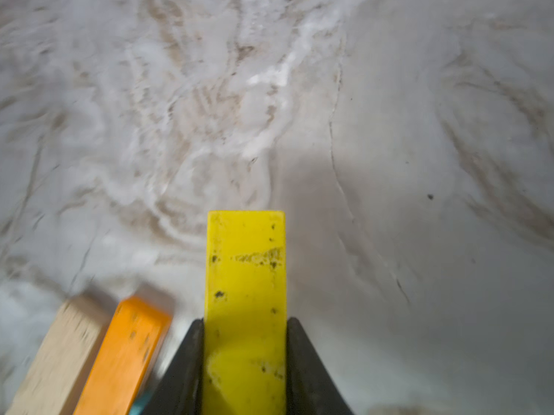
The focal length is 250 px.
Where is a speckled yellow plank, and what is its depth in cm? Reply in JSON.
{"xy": [245, 300], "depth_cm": 8.3}
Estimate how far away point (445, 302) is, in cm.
12.5
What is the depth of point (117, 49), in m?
0.182
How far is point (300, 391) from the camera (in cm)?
6.9
